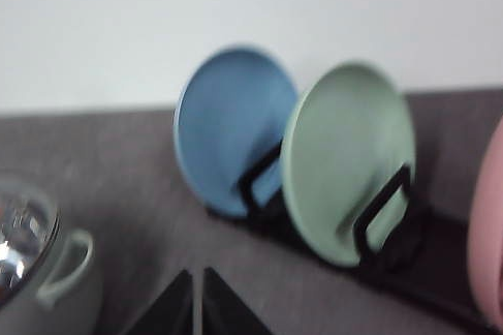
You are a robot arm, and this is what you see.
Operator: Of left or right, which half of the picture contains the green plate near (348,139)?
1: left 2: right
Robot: 2
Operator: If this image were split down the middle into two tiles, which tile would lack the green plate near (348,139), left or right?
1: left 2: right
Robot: 1
